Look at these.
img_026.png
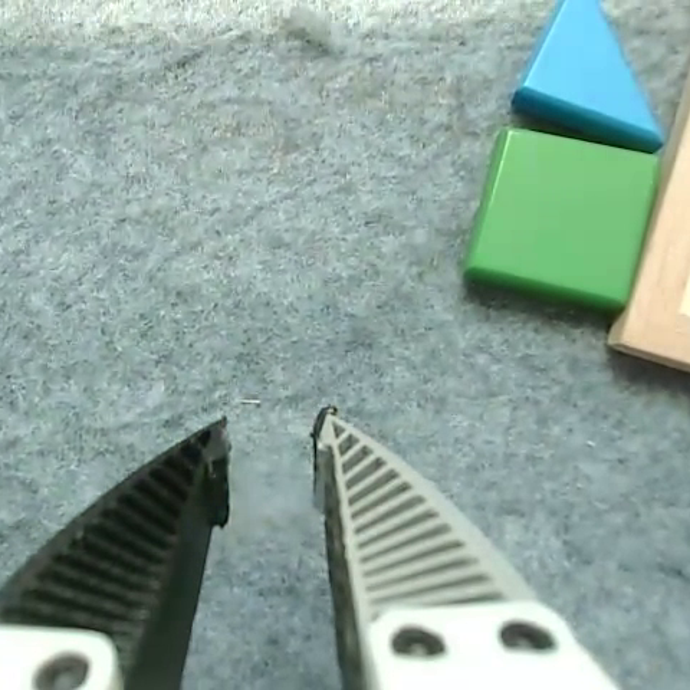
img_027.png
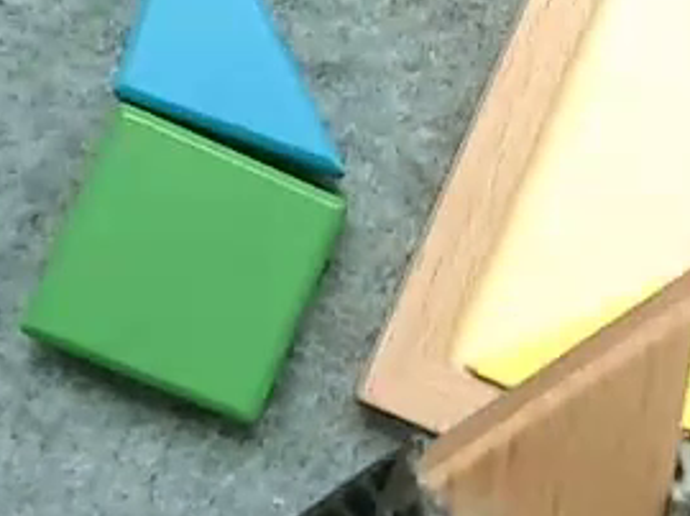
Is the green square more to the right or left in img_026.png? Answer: right
